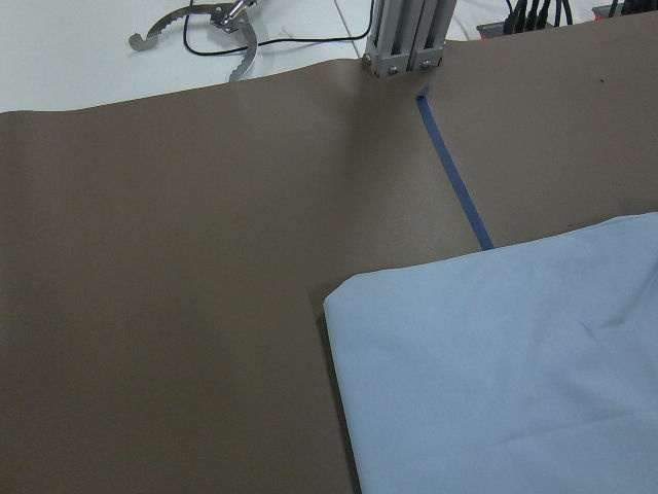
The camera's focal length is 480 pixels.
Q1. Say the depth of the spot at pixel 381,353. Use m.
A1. approx. 0.332 m

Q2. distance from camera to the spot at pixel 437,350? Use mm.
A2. approx. 334 mm

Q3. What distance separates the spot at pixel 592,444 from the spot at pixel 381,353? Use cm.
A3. approx. 14.7 cm

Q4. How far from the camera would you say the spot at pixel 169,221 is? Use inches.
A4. approx. 14.7 in

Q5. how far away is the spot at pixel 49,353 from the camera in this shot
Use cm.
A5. approx. 32.5 cm

